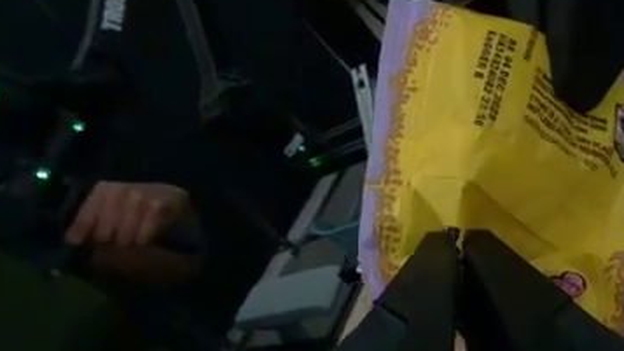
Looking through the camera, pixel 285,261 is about 2.523 metres away.
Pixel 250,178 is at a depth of 2.609 metres.
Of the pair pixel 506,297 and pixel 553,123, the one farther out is pixel 553,123.
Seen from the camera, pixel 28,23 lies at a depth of 1.971 metres.
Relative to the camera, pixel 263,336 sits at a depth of 1.181 metres.
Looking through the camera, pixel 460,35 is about 0.112 metres away.
